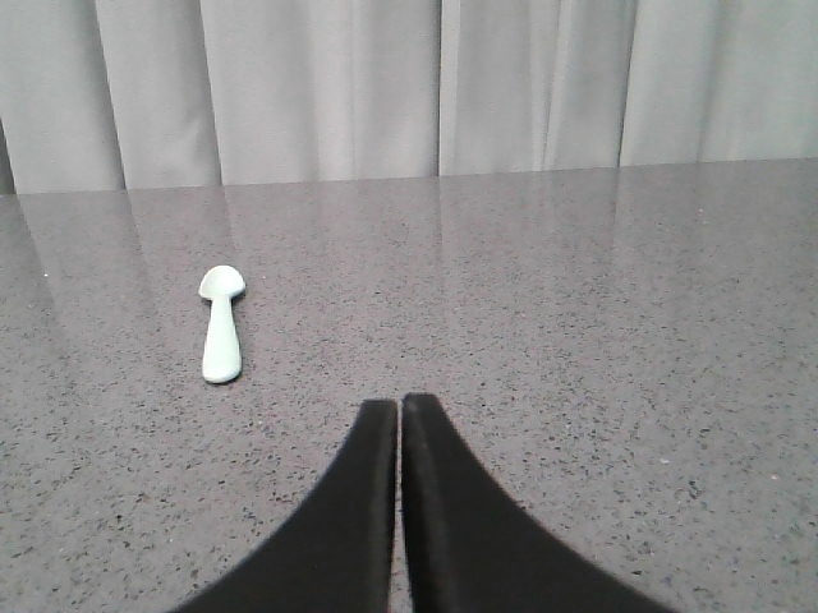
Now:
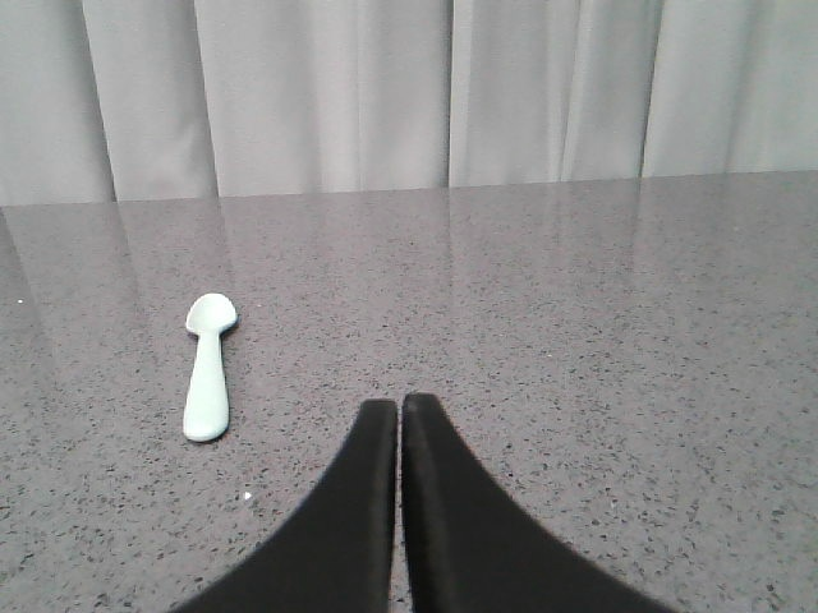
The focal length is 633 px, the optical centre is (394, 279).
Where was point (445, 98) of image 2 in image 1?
[435, 92]
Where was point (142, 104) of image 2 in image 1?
[151, 97]
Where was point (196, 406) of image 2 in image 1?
[212, 356]
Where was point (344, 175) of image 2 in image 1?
[340, 164]
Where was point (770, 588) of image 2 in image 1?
[693, 483]
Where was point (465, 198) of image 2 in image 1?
[454, 185]
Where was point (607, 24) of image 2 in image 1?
[586, 22]
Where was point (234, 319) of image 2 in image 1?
[243, 287]
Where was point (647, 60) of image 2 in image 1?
[623, 56]
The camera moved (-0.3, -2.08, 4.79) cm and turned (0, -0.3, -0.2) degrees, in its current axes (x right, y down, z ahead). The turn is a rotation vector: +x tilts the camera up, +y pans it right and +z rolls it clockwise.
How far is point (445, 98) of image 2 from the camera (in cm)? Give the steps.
Same point in image 1: (435, 92)
Lens distortion: small
Corrected for the turn = (435, 92) rotated by (0, 0.3, 0.2) degrees = (439, 92)
Shift in x = 439 - 445 = -6 px, too small to triangulate
Depth ≈ 71.9 cm
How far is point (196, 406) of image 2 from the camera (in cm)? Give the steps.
Same point in image 1: (212, 356)
Lens distortion: small
Corrected for the turn = (212, 356) rotated by (0, 0.3, 0.2) degrees = (215, 355)
Shift in y = 355 - 406 = -51 px
Pixels from centre = 355 - 279 = 76 px
Depth = (focal length * move down - pixels from centre * move ahead) / shift = (633 * (-2.08) - 76 * 4.79) / (-51) = (-1316.64 - 364.04) / (-51) = -1680.68 / (-51) = 33.0 cm
